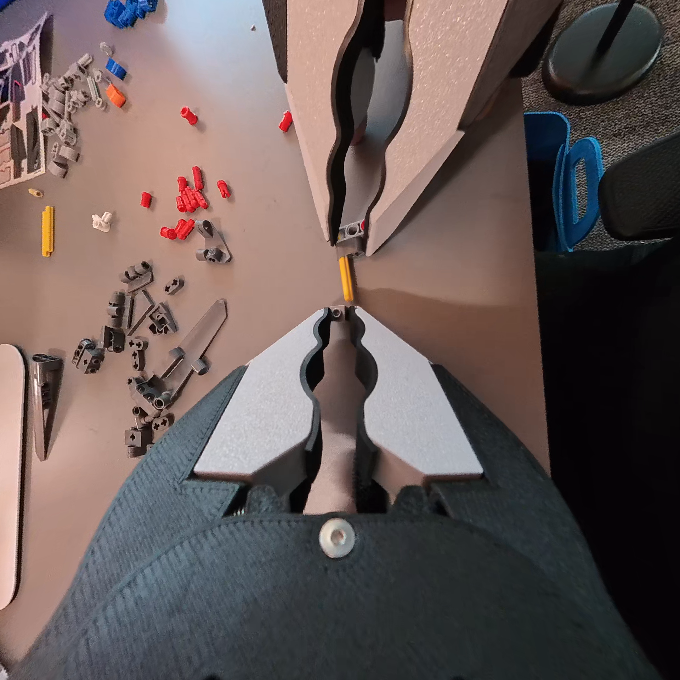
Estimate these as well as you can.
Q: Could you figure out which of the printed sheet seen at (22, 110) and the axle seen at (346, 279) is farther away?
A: printed sheet
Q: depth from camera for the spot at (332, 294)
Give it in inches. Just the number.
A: 6.2
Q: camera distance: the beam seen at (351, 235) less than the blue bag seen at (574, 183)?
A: Yes
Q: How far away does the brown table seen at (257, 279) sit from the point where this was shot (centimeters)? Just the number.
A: 17.6
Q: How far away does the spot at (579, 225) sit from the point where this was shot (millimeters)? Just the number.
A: 507
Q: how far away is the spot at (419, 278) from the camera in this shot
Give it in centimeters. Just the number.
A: 14.4
